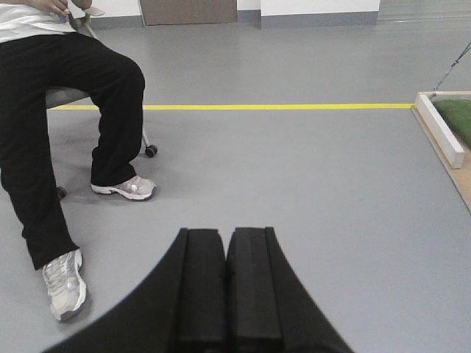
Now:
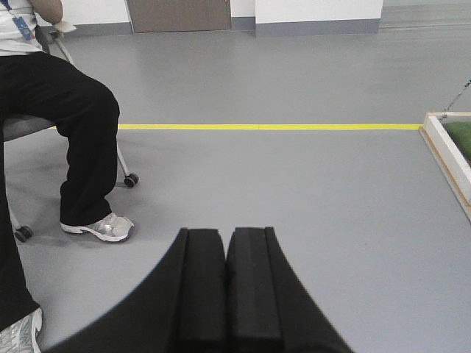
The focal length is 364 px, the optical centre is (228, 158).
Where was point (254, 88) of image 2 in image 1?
[260, 74]
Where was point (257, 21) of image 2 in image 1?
[263, 14]
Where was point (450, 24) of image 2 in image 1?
[444, 17]
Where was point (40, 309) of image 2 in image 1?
[79, 250]
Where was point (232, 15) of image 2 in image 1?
[238, 8]
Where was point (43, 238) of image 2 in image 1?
[76, 198]
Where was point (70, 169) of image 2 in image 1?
[101, 136]
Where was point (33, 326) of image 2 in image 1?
[75, 261]
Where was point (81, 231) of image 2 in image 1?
[109, 191]
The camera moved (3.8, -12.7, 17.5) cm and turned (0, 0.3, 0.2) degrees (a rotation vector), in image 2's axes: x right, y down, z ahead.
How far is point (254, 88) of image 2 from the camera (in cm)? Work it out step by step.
Match in image 1: (260, 74)
Lens distortion: small
Corrected for the turn = (260, 74) rotated by (0, -0.3, -0.2) degrees = (258, 74)
Shift in y = 74 - 88 = -14 px
Pixels from centre = 74 - 158 = -84 px
Depth = (focal length * move down - pixels from centre * move ahead) / shift = (364 * (-12.7) - (-84) * 17.5) / (-14) = (-4622.8 - (-1470)) / (-14) = -3152.8 / (-14) = 225.2 cm
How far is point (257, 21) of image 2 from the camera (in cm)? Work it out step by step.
Match in image 1: (263, 14)
Lens distortion: small
Corrected for the turn = (263, 14) rotated by (0, -0.3, -0.2) degrees = (261, 14)
Shift in y = 14 - 21 = -7 px, too small to triangulate
Depth ~ 302.0 cm
